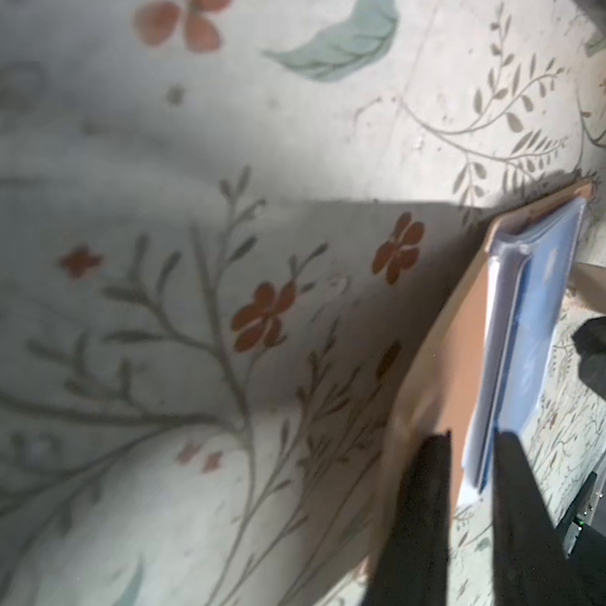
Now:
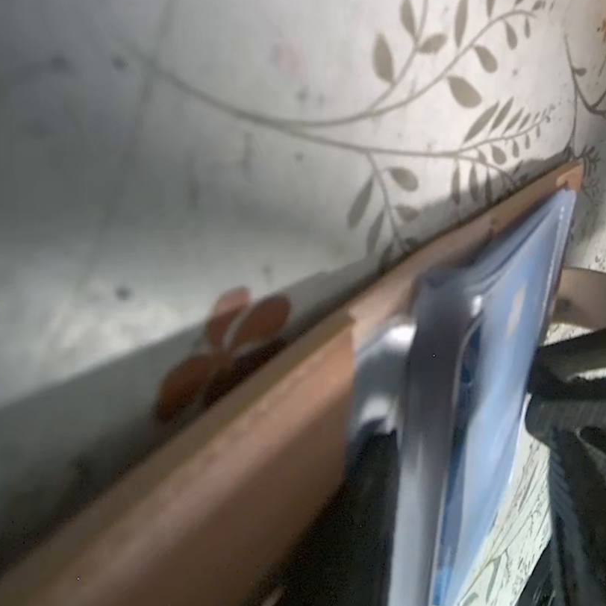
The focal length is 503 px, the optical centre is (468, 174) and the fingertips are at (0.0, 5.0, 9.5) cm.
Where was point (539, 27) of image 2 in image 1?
[560, 84]
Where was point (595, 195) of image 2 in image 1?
[597, 212]
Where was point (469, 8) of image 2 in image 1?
[521, 74]
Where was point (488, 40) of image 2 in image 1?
[529, 92]
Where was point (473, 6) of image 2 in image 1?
[523, 72]
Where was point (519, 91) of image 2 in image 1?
[545, 124]
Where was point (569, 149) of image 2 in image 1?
[577, 170]
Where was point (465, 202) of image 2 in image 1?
[509, 194]
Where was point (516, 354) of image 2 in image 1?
[548, 295]
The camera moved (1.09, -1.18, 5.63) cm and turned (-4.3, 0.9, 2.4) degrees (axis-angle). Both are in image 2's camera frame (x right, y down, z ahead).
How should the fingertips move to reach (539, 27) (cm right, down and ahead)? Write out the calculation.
In image 1: (560, 84)
Lens distortion: small
With the camera's turn undone = (560, 84) rotated by (4.3, -0.9, -2.4) degrees = (549, 41)
Shift in y = 41 - 27 = 14 px
Pixels from centre = 41 - 174 = -133 px
Depth = (focal length * move down - pixels from centre * move ahead) / shift = (503 * (-1.18) - (-133) * 5.63) / 14 = (-593.54 - (-748.79)) / 14 = 155.25 / 14 = 11.1 cm
Right of the camera ~ 1.6 cm
Down from the camera ~ -3.0 cm
Offset = (right, down, depth) - fingertips = (1.6, -3.0, 11.1) - (0.0, 5.0, 9.5) = (1.6, -8.0, 1.6) cm
Between the fingers? no
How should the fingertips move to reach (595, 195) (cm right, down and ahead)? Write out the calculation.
In image 1: (597, 212)
Lens distortion: small, but non-square pixels can throw off triangulation
Depth ~ 20.2 cm
Right of the camera = (x - centre x) * depth / focal length = (595 - 468) * 20.2 / 503 = 5.1 cm
Down from the camera = (y - centre y) * depth / focal length = (195 - 174) * 20.2 / 503 = 0.8 cm
Offset = (right, down, depth) - fingertips = (5.1, 0.8, 20.2) - (0.0, 5.0, 9.5) = (5.1, -4.2, 10.7) cm
Between the fingers? no
